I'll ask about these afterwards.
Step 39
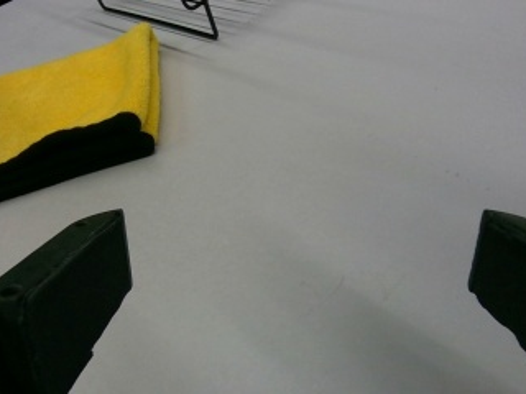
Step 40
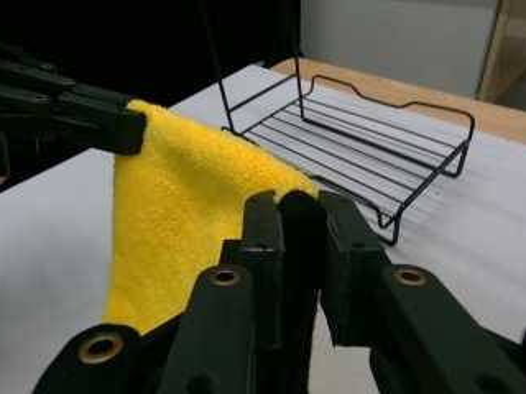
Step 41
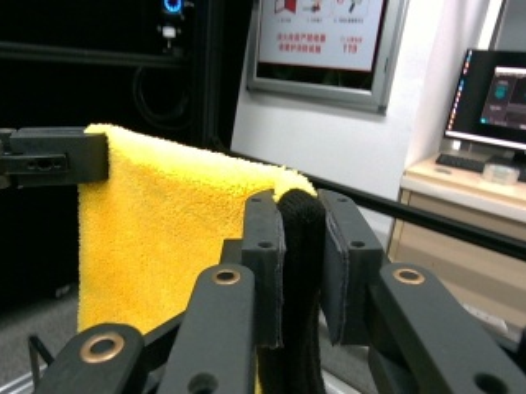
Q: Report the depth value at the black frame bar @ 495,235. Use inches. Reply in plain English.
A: Seen from the camera, the black frame bar @ 495,235 lies at a depth of 32.4 inches.
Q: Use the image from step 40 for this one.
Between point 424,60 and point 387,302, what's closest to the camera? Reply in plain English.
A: Between point 424,60 and point 387,302, the one more in the foreground is point 387,302.
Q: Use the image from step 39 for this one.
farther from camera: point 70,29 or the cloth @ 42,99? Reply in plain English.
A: Between point 70,29 and the cloth @ 42,99, the object deeper in the scene is point 70,29.
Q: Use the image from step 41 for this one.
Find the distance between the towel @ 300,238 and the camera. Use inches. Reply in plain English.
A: Relative to the camera, the towel @ 300,238 sits at a depth of 3.6 inches.
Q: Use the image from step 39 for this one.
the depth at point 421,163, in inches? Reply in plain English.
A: The camera's distance to point 421,163 comes out to 7.4 inches.
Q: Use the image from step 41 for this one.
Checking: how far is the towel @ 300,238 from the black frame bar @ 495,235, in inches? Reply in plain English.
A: Going straight from the towel @ 300,238 to the black frame bar @ 495,235 covers 35.8 inches.
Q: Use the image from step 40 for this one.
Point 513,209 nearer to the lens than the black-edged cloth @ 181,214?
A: no
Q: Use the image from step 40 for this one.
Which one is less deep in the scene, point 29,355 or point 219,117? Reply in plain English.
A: Of point 219,117 and point 29,355, the one nearer the lens is point 29,355.
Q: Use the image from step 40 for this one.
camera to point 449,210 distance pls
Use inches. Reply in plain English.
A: The estimated depth of point 449,210 from the camera is 12.1 inches.
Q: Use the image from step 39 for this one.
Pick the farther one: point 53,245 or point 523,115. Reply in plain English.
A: Given point 53,245 and point 523,115, the farther one from the lens is point 523,115.
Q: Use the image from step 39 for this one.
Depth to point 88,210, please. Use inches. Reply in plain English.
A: The camera is separated from point 88,210 by 8.4 inches.
